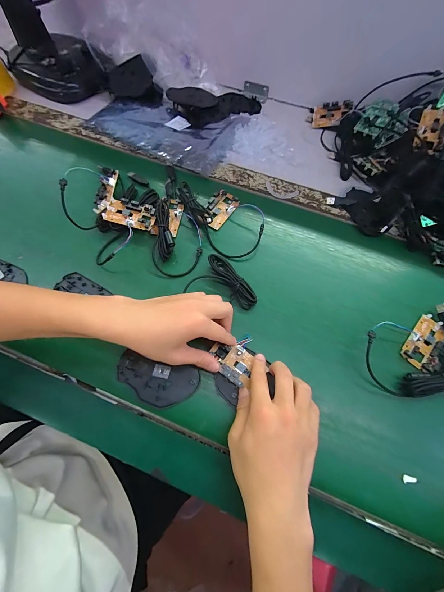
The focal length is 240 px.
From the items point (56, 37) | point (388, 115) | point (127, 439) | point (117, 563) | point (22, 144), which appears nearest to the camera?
point (127, 439)

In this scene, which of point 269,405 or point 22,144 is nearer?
point 269,405

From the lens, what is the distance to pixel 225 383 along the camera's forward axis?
1.051 ft

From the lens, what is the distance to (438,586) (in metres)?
0.241

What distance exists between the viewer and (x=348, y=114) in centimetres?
49.4

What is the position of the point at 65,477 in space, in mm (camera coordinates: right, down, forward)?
(-240, 279, 366)

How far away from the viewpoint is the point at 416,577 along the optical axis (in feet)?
0.811

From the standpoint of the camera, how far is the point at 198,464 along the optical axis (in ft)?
0.922

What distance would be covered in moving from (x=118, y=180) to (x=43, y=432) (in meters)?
0.462

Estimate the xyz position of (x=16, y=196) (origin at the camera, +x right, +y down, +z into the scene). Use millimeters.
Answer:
(-405, -196, 470)

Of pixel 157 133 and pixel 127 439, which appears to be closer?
pixel 127 439

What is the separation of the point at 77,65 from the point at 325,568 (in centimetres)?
117.6

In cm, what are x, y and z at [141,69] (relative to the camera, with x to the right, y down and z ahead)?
(-17.4, -48.9, 51.6)

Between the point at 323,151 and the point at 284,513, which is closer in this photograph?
the point at 284,513

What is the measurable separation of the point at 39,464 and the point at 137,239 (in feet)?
1.231

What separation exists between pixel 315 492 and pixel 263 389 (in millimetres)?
143

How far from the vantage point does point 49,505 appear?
324mm

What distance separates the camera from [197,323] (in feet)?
0.881

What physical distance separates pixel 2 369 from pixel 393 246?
2.062 feet

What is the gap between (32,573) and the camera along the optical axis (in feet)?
0.820

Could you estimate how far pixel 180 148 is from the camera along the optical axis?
1.569 feet

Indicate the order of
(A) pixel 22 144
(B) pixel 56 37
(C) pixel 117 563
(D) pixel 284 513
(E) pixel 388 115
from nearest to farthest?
(D) pixel 284 513
(C) pixel 117 563
(E) pixel 388 115
(A) pixel 22 144
(B) pixel 56 37

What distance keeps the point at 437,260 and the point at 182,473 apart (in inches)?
19.65
